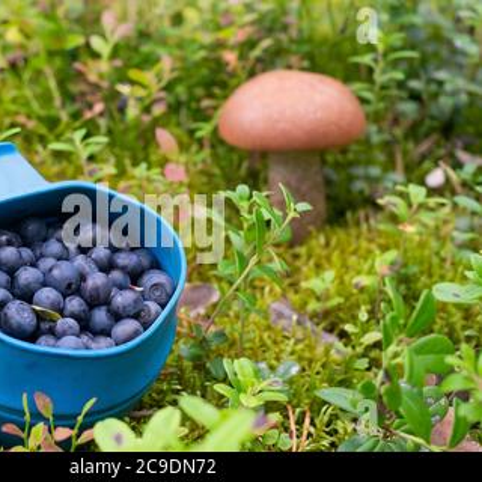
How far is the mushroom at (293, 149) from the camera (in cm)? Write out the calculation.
Endpoints: (234, 91), (323, 222)
Physical size ≈ 5.6 cm
Size in the image = √((323 - 234)² + (222 - 91)²) = 158 px
Focal length ≈ 1890 px
Distance from the camera = focal length × physical size / size in the image = 1890 × 5.6 / 158 = 67.0 cm
